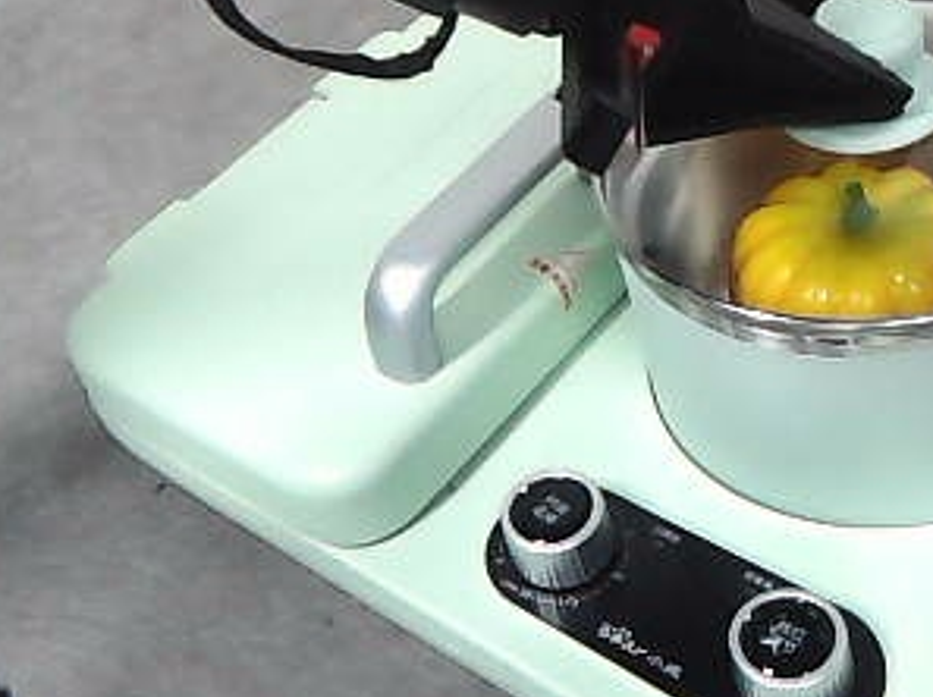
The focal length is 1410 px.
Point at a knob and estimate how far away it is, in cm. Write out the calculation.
Location: (793, 638)
Endpoints: (733, 659), (849, 659)
Size in pixels = 849 - 733 = 116 px
Physical size ~ 3.1 cm
Depth = focal length * physical size / size in pixels = 1410 * 3.1 / 116 = 37.7 cm
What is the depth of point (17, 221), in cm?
73.0
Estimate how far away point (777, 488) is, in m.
0.437
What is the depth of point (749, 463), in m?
0.437
